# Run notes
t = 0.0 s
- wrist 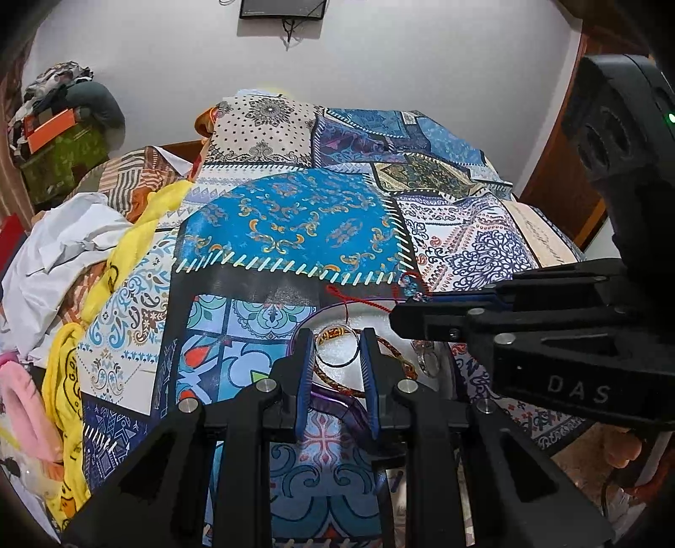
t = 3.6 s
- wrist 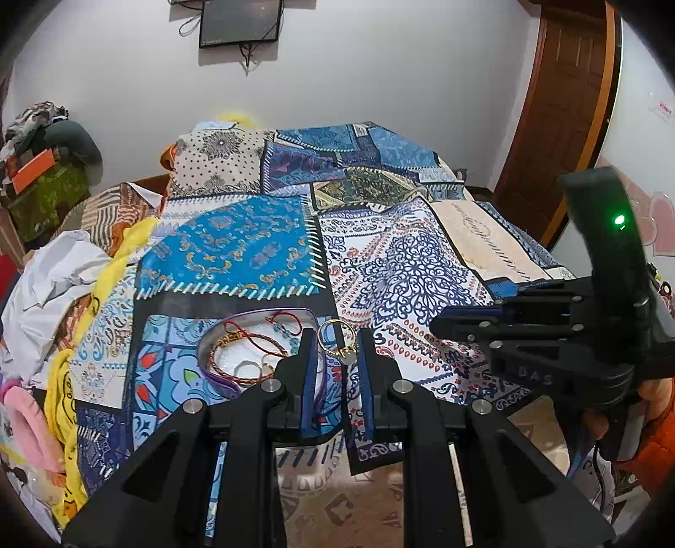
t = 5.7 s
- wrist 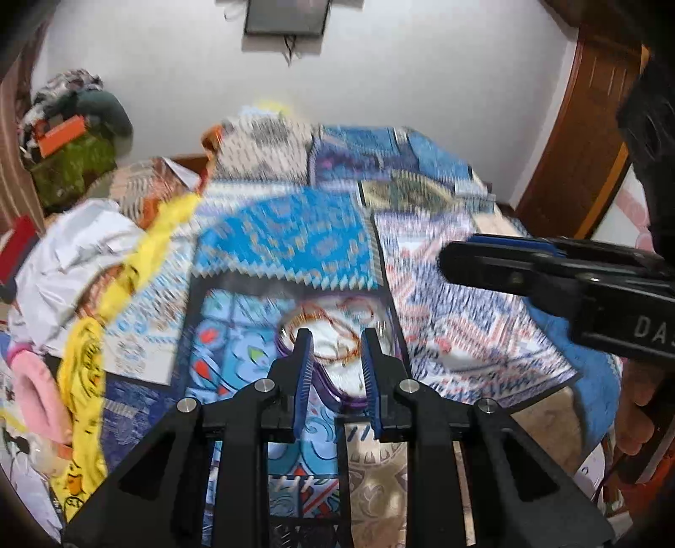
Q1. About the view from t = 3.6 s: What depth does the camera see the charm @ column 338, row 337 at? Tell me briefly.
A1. About 23.1 cm.

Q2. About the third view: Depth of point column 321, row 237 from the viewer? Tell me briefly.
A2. Somewhere near 33.2 cm.

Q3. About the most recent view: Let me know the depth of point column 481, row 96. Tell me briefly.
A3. Depth: 124.5 cm.

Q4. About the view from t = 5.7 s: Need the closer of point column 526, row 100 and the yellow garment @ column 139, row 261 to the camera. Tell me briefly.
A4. The yellow garment @ column 139, row 261 is in front.

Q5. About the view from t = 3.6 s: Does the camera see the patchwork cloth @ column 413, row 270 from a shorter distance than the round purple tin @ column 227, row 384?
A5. nope

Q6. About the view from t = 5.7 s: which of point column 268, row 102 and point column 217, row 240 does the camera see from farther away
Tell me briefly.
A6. It's point column 268, row 102.

